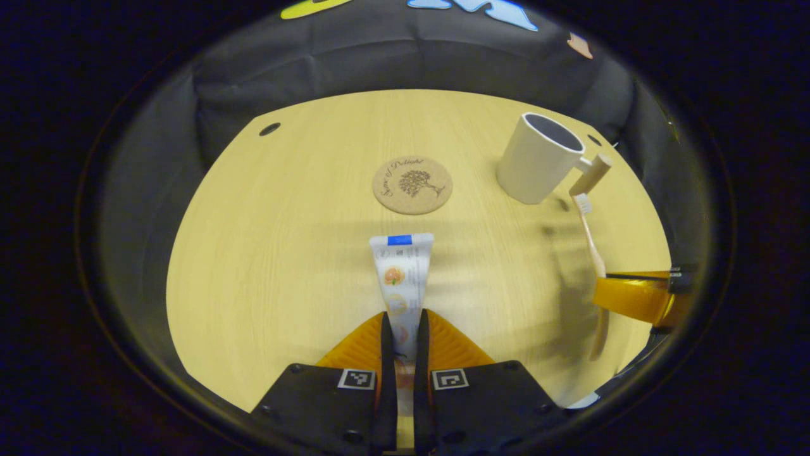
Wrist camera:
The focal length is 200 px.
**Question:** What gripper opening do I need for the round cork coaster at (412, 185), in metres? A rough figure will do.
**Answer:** 0.09

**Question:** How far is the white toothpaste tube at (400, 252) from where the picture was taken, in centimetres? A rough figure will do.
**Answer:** 14

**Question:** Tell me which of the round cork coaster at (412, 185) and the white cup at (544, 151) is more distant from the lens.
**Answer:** round cork coaster

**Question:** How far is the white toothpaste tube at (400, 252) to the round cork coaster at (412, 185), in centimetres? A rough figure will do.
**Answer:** 11

